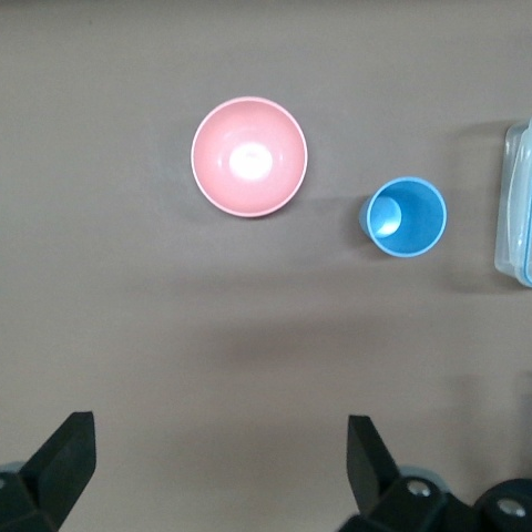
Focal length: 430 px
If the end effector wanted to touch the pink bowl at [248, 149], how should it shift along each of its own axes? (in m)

The hand-frame displacement from the fingertips to the pink bowl at [248, 149] is 0.009 metres to the right, 0.163 metres up and 0.392 metres forward.

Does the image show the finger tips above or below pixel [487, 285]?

In the image, the finger tips are below pixel [487, 285].

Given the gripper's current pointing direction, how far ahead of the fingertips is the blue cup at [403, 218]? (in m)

0.389 metres more.

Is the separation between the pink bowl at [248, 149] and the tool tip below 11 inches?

no

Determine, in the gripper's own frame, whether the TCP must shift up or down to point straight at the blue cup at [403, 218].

To aim directly at the blue cup at [403, 218], the end effector must shift, in its own frame, up.

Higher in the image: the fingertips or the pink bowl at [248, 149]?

In the image, the pink bowl at [248, 149] appears higher than the fingertips.

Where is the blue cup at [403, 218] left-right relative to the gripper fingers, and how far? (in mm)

For the blue cup at [403, 218]: 206 millimetres to the right.

